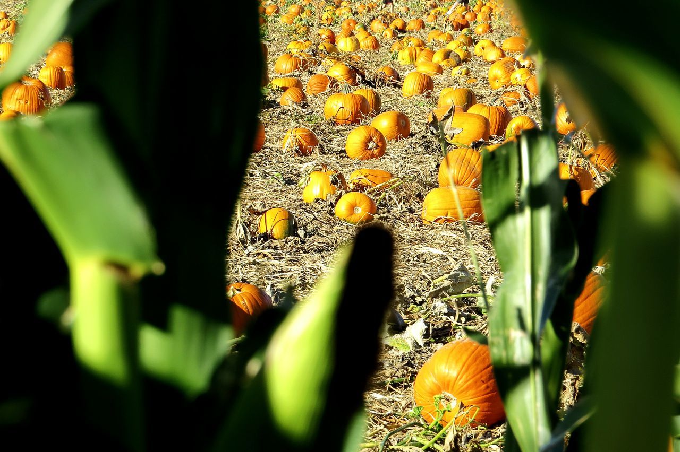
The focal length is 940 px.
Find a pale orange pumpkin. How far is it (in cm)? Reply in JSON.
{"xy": [356, 208], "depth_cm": 491.3}
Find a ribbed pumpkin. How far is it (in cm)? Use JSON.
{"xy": [459, 384], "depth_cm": 342.2}
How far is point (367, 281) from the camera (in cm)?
188.1
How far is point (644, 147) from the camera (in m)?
1.668
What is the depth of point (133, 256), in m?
1.846
